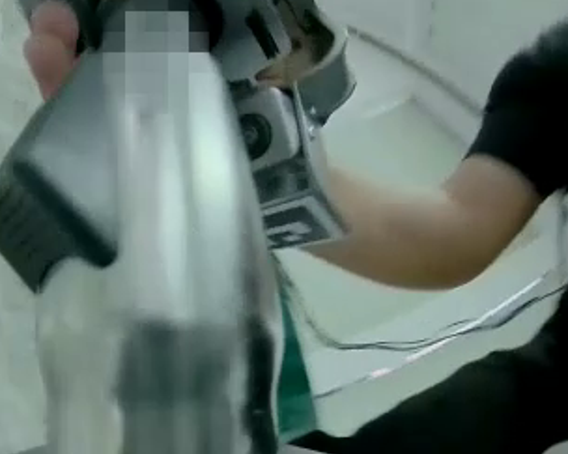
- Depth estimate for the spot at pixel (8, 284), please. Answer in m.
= 0.343
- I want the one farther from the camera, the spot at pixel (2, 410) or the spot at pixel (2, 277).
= spot at pixel (2, 277)
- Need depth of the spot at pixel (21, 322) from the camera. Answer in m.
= 0.340
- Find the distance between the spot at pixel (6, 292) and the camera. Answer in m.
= 0.330
